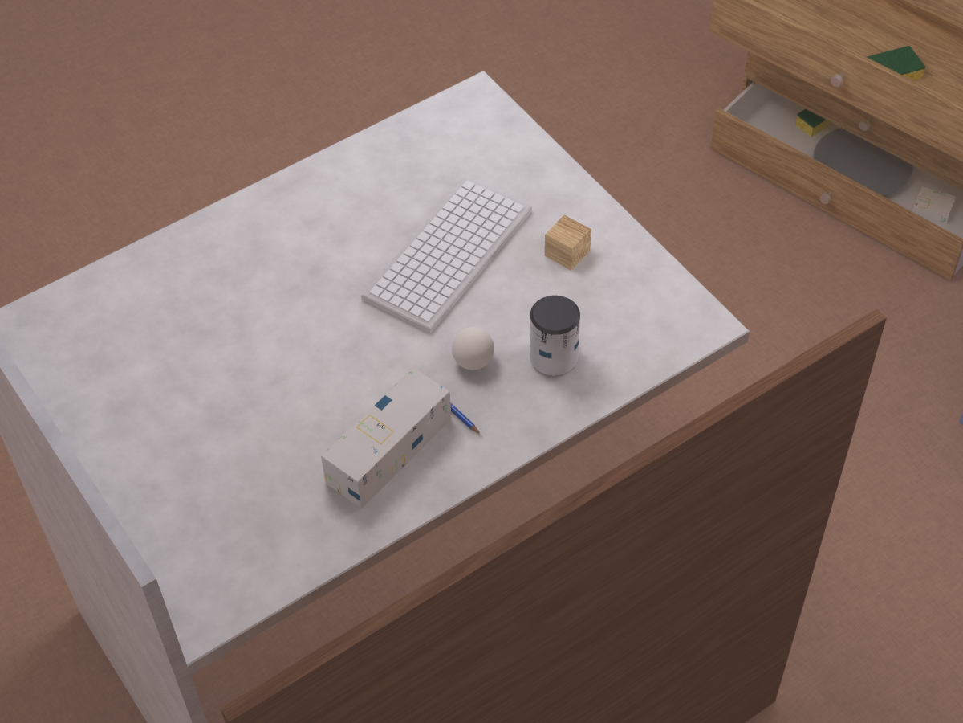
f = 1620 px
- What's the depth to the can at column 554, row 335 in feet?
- 7.8 ft
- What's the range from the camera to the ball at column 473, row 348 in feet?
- 7.9 ft
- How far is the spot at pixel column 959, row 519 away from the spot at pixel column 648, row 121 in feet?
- 4.3 ft
